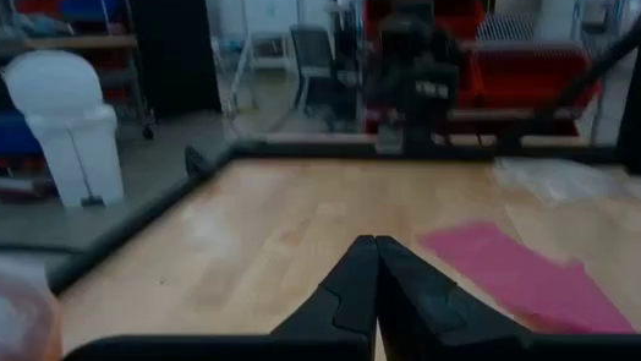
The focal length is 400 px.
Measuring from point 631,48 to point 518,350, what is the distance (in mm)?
781

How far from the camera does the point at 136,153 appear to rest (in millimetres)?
3677

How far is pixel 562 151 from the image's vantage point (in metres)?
0.71

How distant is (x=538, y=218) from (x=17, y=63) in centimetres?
270.0

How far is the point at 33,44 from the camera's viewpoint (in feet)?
9.76

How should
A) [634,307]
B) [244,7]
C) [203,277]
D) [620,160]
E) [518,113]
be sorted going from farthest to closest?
[244,7] → [518,113] → [620,160] → [203,277] → [634,307]

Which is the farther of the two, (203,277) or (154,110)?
(154,110)

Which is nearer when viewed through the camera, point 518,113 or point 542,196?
point 542,196

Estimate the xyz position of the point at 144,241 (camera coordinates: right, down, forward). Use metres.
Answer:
(-0.222, 0.078, 0.512)

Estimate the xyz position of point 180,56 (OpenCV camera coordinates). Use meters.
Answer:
(-1.612, -1.426, 4.663)

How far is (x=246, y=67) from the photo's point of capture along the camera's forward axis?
5.23m

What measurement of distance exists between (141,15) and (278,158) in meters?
4.30

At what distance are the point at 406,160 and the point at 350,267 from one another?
69.4 centimetres

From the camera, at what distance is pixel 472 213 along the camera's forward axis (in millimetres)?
533

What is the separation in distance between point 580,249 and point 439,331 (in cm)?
47.3

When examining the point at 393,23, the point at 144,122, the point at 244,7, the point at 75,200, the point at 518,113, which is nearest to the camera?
the point at 393,23

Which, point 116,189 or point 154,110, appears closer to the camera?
point 116,189

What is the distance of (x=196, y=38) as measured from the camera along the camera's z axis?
4749 millimetres

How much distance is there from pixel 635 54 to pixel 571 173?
21.6 cm

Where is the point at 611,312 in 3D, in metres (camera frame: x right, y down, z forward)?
(0.260, 0.118, 0.337)

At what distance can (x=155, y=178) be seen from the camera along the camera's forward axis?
3075 millimetres

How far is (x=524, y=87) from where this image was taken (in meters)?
1.99

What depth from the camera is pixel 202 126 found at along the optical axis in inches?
179.37
